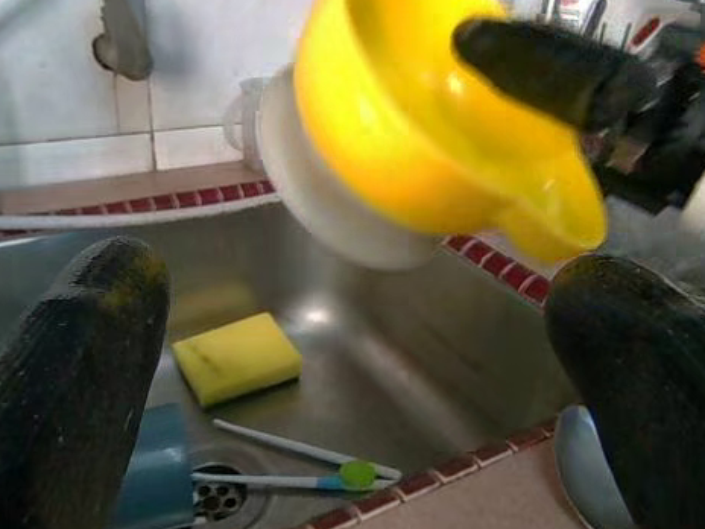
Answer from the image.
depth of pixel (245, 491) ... 44cm
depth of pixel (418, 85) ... 27cm
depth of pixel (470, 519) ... 24cm
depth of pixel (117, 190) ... 50cm
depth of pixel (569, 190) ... 24cm
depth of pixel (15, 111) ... 47cm
